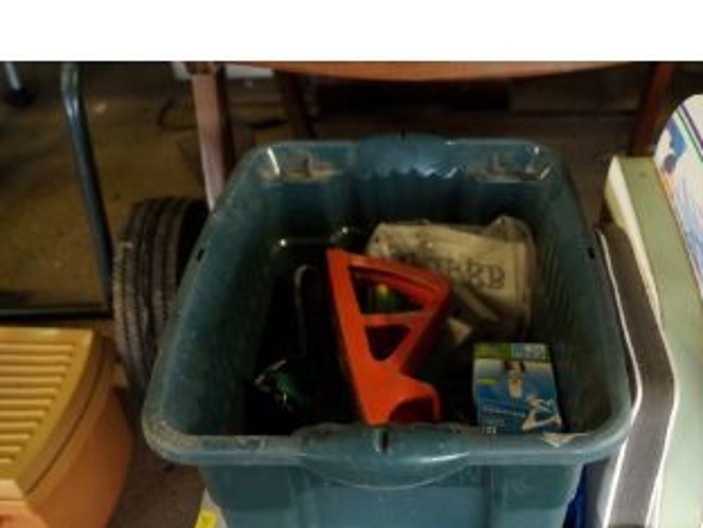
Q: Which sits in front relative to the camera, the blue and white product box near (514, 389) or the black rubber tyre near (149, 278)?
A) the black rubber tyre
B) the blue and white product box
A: B
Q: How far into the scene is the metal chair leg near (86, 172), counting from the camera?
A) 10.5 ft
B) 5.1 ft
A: B
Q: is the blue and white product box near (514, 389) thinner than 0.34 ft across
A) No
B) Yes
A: B
